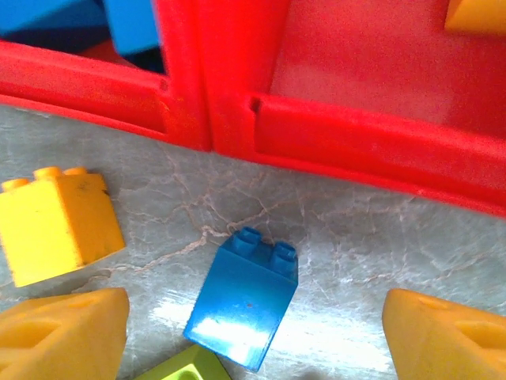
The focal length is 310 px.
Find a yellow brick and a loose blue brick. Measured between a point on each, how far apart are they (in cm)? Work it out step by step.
Yellow brick: at (59, 226), depth ≈ 12.0 cm
Loose blue brick: at (243, 301), depth ≈ 11.0 cm
Offset in the image plane ≈ 7.7 cm
Depth offset = 12.0 - 11.0 = 1.0 cm
Total distance = √(offset in the image plane² + depth offset²) = √(7.7² + 1.0²) = 7.8 cm
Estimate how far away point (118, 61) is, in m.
0.143
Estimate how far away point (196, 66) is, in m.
0.081
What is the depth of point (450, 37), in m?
0.123
